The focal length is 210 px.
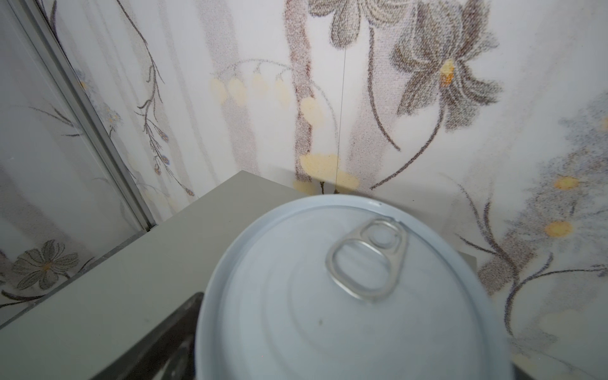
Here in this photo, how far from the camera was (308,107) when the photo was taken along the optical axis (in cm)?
26.8

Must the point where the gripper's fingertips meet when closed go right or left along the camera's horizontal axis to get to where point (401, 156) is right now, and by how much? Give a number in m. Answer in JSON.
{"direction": "right", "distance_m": 0.103}

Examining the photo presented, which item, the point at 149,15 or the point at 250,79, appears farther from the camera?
the point at 149,15

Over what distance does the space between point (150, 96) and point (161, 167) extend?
169mm

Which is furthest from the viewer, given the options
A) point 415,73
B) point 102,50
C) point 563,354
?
point 102,50

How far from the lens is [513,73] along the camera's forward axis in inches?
6.81

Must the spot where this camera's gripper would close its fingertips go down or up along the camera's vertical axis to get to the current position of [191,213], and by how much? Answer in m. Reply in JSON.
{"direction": "up", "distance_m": 0.027}

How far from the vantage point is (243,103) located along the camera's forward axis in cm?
31.0

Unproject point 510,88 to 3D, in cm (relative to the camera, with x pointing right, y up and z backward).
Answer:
(16.5, 7.3, -17.8)

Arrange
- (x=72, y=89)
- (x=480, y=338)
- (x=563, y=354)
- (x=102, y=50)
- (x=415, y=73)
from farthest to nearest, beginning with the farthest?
(x=72, y=89)
(x=102, y=50)
(x=563, y=354)
(x=415, y=73)
(x=480, y=338)

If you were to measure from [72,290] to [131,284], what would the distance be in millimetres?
32

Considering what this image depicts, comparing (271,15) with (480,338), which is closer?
(480,338)

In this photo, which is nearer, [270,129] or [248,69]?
[248,69]

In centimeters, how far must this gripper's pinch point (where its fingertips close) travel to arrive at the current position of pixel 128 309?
10.1

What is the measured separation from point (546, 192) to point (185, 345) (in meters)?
0.298

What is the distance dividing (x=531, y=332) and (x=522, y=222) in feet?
0.537

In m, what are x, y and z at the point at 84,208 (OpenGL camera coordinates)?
(-0.579, -0.062, -0.543)

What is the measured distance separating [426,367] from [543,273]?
26.1 cm

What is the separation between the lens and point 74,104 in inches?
18.43

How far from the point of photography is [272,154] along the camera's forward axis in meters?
0.332

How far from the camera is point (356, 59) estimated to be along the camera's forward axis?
219mm

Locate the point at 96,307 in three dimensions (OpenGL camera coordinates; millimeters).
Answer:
(-118, -64, -117)

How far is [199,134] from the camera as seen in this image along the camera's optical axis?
15.19 inches

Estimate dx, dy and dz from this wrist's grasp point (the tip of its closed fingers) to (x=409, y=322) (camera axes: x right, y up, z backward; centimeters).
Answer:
(4.7, -1.2, -0.7)

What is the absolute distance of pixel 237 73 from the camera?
29.0 cm

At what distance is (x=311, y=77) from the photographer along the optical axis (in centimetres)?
24.9

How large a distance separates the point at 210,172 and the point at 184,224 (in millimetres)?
288
